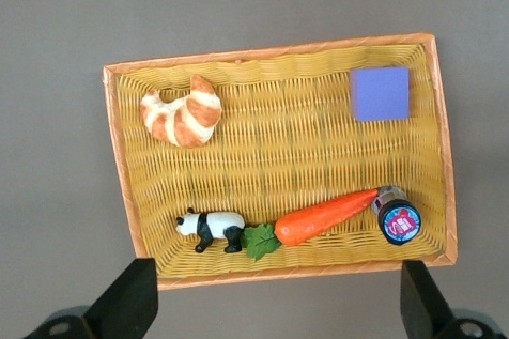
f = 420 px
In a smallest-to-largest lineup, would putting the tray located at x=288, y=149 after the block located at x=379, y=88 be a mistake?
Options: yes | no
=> no
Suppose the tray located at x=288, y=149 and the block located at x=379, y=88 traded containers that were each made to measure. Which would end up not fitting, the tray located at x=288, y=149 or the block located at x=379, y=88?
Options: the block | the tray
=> the tray
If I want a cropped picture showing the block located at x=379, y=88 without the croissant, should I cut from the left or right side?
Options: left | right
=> left
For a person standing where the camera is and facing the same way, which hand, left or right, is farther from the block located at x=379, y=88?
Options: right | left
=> left
